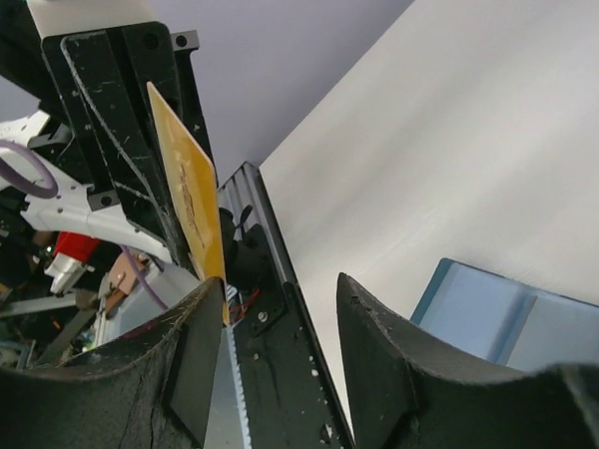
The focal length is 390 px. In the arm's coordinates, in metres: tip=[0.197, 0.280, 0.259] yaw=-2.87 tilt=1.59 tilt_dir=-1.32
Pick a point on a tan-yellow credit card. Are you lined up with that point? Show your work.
Tan-yellow credit card: pixel (189, 170)
Where the gripper would land if lowered vertically: (508, 419)
Error right in the image ≈ 0.002 m
Error up in the image ≈ 0.021 m
Image right, in the arm's axes = (cos(yaw), sin(yaw)) = (cos(-2.87), sin(-2.87)) = (-0.963, -0.268)
Image up, in the arm's axes = (-sin(yaw), cos(yaw)) = (0.268, -0.963)
Move = error right · image right + error up · image up = 0.002 · (-0.963, -0.268) + 0.021 · (0.268, -0.963) = (0.004, -0.021) m
Goal = tip + move = (0.197, 0.280) + (0.004, -0.021) = (0.201, 0.259) m
Length of the move = √(0.004² + (-0.021)²) = 0.021 m
Lined up (within 0.02 m)? 0.021 ≥ 0.02, so no
